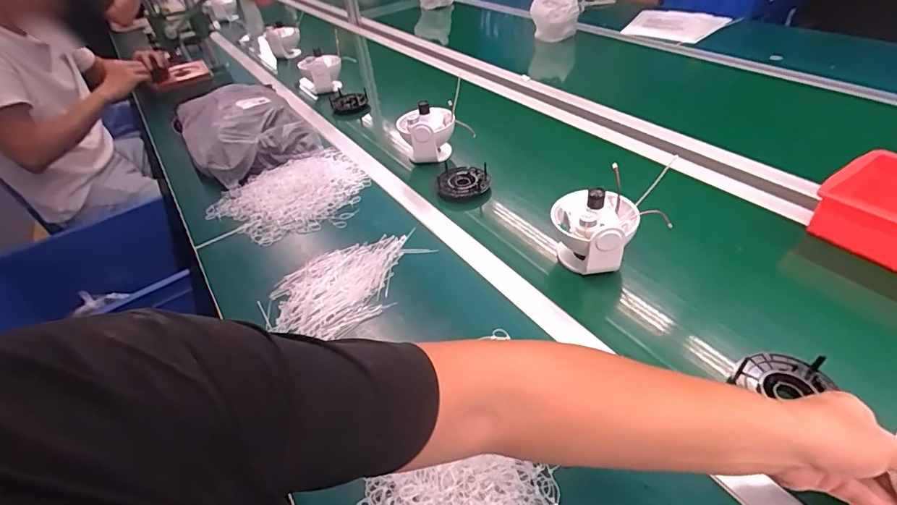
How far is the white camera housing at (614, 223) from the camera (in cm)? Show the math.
Opposite edges: (559, 237), (678, 158)
Real span ≈ 20.8 cm
Span in the image = √((678 - 559)² + (237 - 158)²) = 143 px
Focal length ≈ 440 px
Distance = focal length · real span / span in the image = 440 · 20.8 / 143 = 64.0 cm
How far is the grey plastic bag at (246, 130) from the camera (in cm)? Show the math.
Opposite edges: (194, 165), (301, 116)
Real span ≈ 27.3 cm
Span in the image = √((301 - 194)² + (165 - 116)²) = 118 px
Distance = focal length · real span / span in the image = 440 · 27.3 / 118 = 101.8 cm
